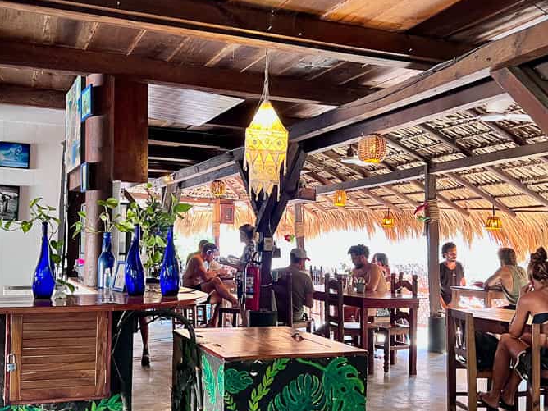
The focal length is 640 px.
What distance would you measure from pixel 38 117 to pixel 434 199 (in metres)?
5.80

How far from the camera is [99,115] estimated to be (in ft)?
15.3

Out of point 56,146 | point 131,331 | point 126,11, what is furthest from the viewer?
point 56,146

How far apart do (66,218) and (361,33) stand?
3329 mm

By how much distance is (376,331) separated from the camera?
6882mm

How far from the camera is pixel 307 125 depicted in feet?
19.0

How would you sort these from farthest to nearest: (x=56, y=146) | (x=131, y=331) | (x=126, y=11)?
(x=56, y=146) → (x=131, y=331) → (x=126, y=11)

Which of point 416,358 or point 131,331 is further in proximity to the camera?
point 416,358

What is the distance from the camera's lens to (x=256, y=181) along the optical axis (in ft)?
14.9

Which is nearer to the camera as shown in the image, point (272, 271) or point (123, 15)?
point (123, 15)

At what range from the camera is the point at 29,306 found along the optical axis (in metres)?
3.13

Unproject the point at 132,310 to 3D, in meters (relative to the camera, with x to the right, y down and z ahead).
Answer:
(-0.79, 0.59, 3.52)

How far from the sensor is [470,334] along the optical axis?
4.34 m

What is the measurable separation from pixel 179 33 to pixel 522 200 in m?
8.90

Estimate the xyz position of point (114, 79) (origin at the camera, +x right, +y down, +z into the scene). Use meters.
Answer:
(-1.15, -0.91, 4.55)

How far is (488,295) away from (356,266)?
1.49m

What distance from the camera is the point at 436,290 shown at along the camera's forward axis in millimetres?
8985

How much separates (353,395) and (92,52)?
9.45ft

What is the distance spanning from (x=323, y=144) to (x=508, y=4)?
289 cm

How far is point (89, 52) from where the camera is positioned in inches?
174

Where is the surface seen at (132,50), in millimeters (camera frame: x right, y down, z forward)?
(-1005, -1100, 4490)

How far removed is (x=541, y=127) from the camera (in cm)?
296
